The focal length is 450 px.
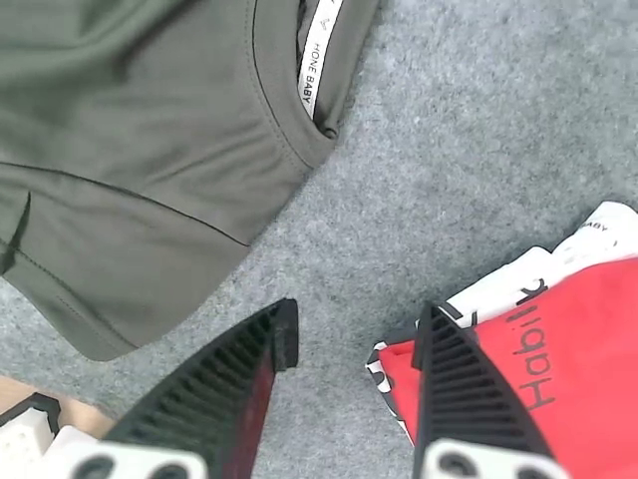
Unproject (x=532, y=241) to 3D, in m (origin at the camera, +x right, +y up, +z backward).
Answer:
(0.125, -0.003, -0.261)

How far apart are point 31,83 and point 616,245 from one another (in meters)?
0.295

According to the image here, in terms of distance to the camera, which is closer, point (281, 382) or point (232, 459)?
point (232, 459)

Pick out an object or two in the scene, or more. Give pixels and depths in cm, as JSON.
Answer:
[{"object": "red shirt", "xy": [537, 369], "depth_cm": 23.1}, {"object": "white neck label", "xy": [319, 60], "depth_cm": 21.1}]

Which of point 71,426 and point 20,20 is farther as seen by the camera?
point 71,426

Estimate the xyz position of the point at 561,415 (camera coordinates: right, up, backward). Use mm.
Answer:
(129, -94, -238)

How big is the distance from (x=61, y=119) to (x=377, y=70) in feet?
0.498

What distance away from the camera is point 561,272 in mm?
237

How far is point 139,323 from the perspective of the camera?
248mm

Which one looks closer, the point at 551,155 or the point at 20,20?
the point at 20,20

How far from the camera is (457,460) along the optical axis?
0.074m

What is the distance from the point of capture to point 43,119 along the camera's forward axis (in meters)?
0.211

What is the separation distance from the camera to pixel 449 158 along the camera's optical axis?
9.49 inches

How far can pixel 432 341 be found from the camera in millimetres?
111

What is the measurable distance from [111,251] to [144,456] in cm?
18.0

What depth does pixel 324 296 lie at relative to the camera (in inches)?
10.05

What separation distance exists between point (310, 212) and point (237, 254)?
1.79 inches

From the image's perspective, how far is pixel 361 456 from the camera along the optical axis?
0.291 metres
